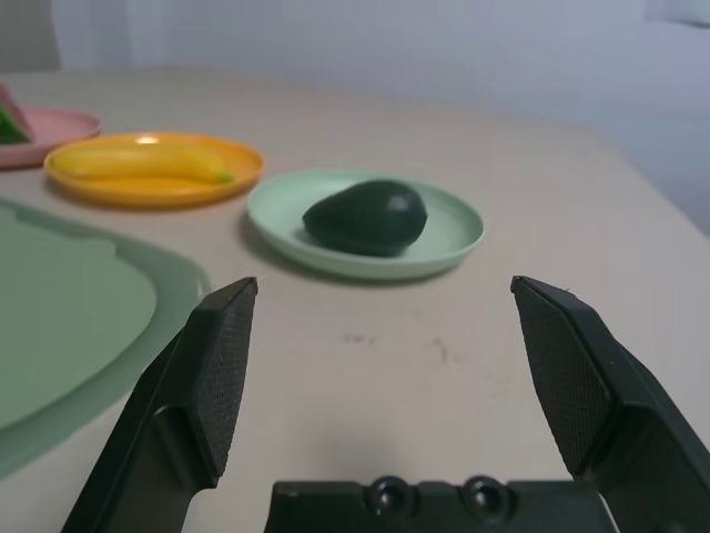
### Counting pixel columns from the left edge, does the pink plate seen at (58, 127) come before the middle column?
yes

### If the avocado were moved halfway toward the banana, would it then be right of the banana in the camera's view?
yes

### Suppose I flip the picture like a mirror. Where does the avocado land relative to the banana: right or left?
left

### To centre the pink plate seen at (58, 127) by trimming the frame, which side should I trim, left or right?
right

